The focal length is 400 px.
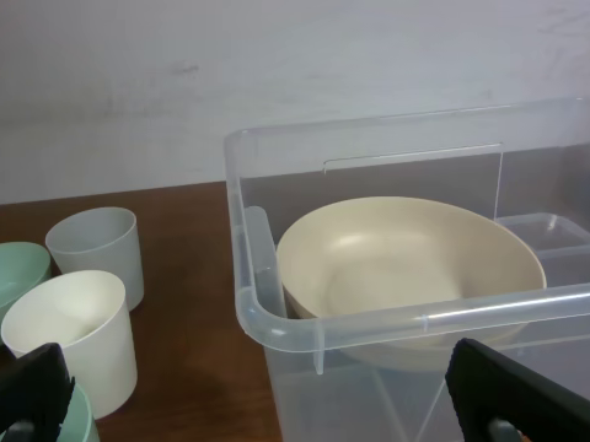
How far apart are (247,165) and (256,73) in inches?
8.84

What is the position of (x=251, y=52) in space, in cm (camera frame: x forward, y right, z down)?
(53.3, -6.0, -22.7)

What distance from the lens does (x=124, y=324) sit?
25.4 cm

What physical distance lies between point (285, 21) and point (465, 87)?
0.29m

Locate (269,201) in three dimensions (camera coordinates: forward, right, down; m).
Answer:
(0.406, -0.027, -0.019)

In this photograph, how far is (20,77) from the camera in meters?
0.50

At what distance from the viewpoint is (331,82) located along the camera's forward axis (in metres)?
0.57

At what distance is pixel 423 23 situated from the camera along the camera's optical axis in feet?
1.83

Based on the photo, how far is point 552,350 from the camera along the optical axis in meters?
0.20

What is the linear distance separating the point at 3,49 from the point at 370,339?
0.58 metres

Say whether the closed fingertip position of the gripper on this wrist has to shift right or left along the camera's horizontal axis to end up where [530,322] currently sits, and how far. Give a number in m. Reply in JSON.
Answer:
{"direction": "right", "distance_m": 0.102}

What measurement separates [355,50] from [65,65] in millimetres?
391

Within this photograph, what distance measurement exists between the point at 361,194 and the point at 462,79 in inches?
12.32

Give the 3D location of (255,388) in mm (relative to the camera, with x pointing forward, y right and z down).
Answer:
(290, -30, 123)

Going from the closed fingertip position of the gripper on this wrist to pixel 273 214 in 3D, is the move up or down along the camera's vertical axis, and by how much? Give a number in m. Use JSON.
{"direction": "up", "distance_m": 0.041}

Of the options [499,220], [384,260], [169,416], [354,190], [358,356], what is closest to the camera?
[358,356]

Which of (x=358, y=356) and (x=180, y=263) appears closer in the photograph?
(x=358, y=356)

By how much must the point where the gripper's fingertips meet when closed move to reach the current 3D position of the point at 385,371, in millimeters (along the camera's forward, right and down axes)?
(93, 50, 36)

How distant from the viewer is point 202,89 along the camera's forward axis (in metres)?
0.54

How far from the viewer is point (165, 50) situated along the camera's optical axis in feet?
1.68

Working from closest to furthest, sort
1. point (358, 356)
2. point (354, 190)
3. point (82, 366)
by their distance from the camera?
point (358, 356) < point (82, 366) < point (354, 190)

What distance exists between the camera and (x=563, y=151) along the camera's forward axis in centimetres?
44.7

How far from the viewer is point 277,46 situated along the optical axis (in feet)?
1.76

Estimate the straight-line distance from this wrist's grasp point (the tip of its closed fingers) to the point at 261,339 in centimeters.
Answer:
6.0

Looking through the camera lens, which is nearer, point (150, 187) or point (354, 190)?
point (354, 190)

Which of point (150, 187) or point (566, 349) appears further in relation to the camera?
point (150, 187)

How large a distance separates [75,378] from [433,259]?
0.31 m
